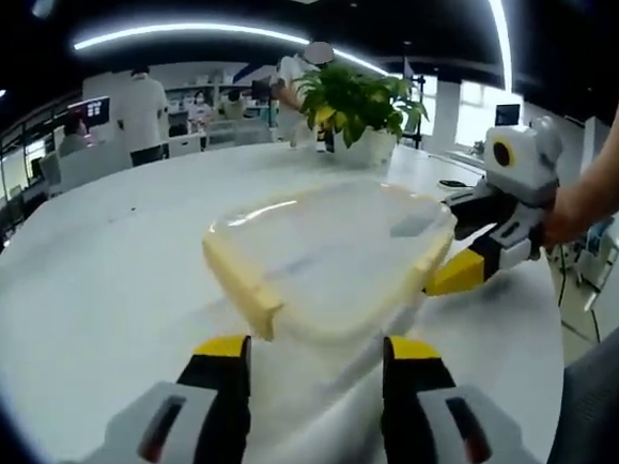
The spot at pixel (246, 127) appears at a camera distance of 2535 millimeters.
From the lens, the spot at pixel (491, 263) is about 123 millimeters away.
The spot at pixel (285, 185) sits 432 millimeters from the camera.
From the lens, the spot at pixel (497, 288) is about 178 millimeters away.
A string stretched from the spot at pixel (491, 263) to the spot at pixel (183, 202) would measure 420 millimeters.
